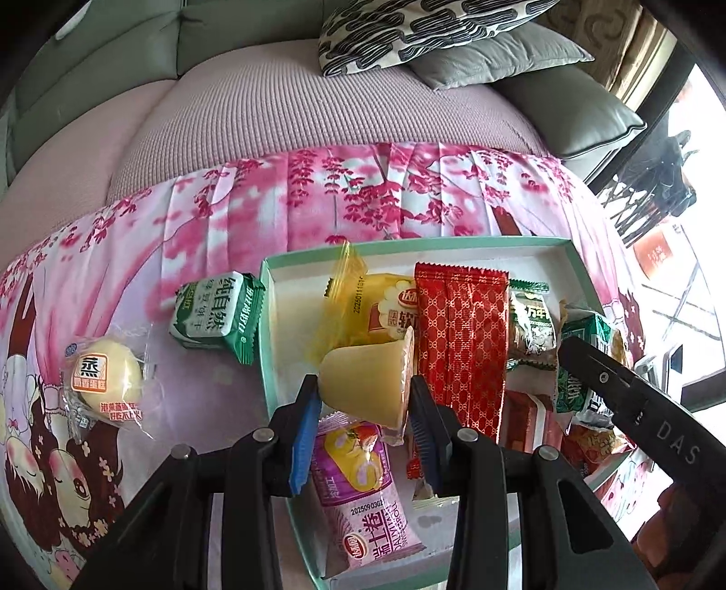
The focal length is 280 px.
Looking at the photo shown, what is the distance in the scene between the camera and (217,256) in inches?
7.88

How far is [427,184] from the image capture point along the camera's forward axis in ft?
0.840

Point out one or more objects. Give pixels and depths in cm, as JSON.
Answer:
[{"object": "pink cloth", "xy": [282, 218], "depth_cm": 21.9}, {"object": "smooth yellow jelly cup", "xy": [363, 381], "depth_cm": 10.2}]

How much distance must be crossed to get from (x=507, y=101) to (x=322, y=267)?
528 mm

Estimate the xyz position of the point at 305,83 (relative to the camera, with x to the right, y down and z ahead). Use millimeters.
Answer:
(-82, -331, 296)

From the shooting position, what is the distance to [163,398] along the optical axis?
15.6 cm

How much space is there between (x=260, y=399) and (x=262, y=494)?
0.399ft

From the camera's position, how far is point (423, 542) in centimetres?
14.0

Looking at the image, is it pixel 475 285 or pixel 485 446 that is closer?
pixel 485 446

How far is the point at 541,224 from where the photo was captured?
26.3 centimetres

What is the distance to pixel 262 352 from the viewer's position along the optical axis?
15.1 cm

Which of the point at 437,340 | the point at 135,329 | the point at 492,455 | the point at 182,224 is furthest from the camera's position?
the point at 182,224

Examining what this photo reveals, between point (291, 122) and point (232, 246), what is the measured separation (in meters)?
0.194

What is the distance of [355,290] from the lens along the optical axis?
153mm

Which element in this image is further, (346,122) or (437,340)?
(346,122)

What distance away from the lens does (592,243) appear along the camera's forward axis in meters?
0.267

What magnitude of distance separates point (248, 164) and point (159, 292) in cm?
15.8

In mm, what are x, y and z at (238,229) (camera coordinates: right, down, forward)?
(-103, -70, 211)
